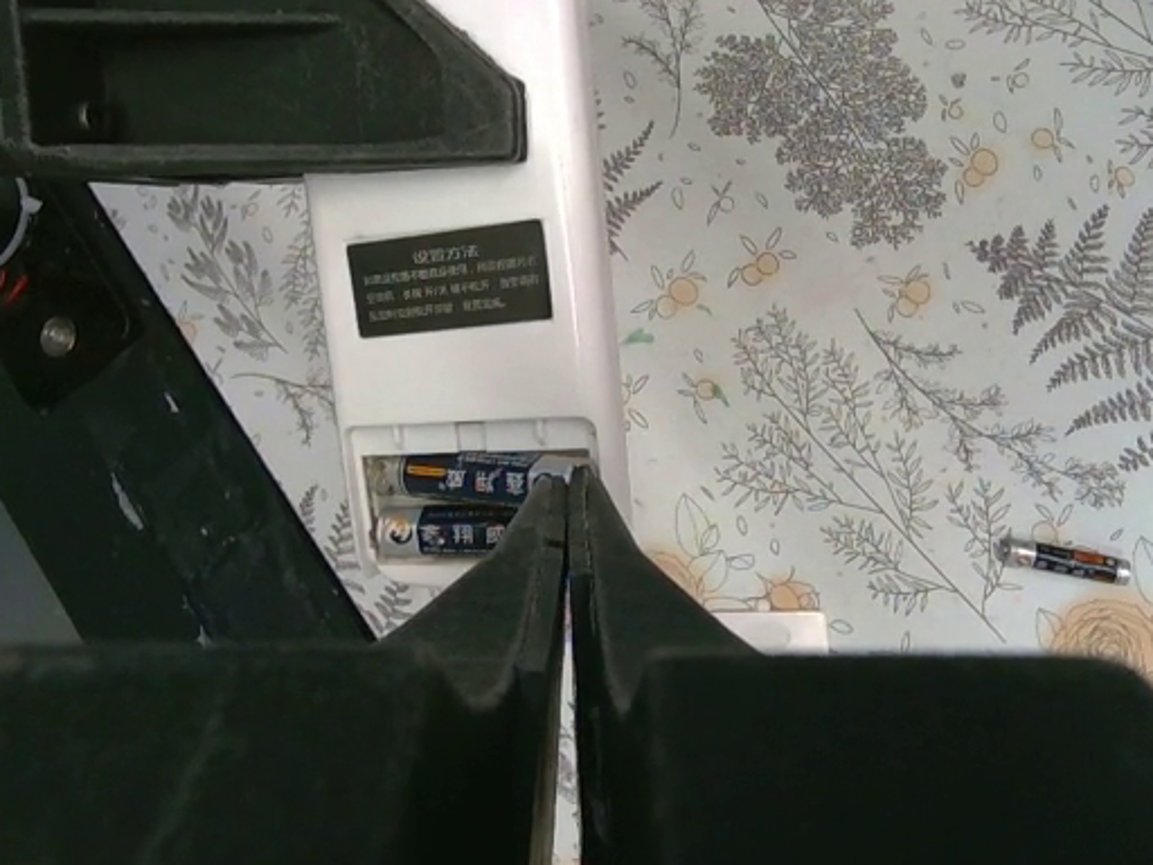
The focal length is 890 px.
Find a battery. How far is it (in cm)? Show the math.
Position in the image: (1023, 553)
Endpoints: (1004, 548), (1132, 574)
Size in pixels = √((1132 − 1004)² + (574 − 548)²) = 131 px
Real size ≈ 4.5 cm
Depth = focal length × real size ÷ size in pixels = 890 × 4.5 ÷ 131 = 30.6 cm
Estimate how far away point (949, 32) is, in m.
0.366
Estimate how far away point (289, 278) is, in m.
0.414
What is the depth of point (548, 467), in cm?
15.7
